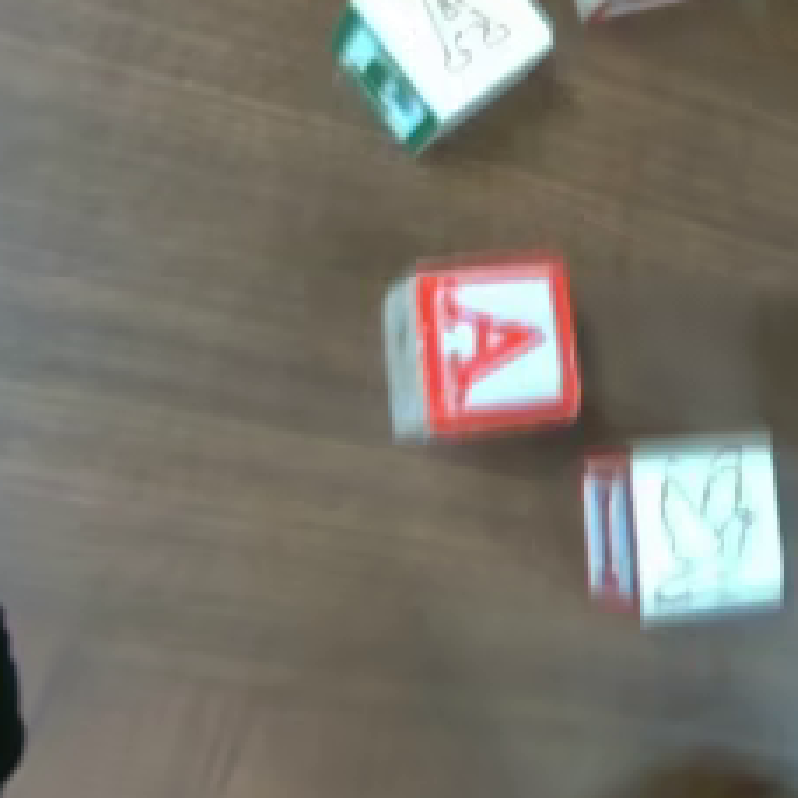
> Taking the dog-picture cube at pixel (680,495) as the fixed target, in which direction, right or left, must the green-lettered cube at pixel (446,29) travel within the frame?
Right
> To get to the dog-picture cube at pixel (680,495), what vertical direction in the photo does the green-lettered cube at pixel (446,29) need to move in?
Down
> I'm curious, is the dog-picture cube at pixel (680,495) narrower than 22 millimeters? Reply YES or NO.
NO
